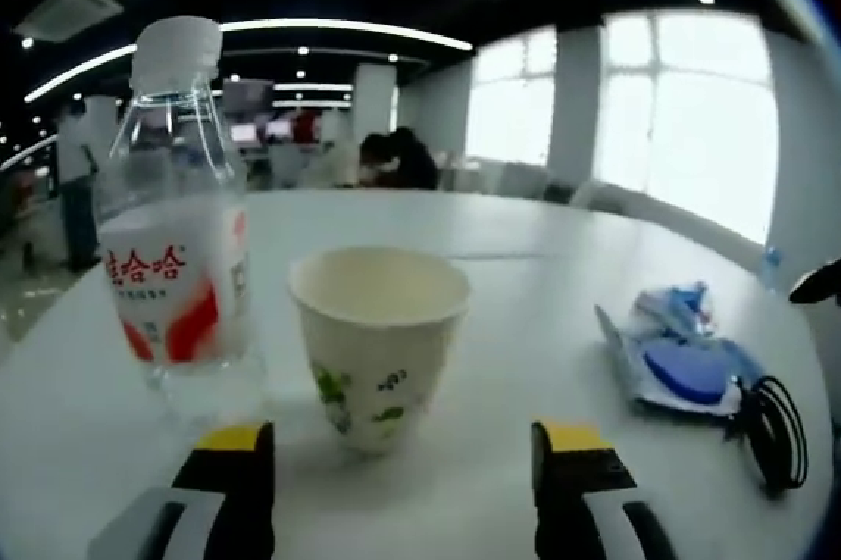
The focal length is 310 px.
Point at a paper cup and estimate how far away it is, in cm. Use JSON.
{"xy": [380, 293], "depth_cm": 13.7}
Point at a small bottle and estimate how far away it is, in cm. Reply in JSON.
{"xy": [171, 216], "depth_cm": 6.9}
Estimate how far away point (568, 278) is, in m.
0.37
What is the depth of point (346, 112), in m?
5.11
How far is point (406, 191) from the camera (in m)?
0.90
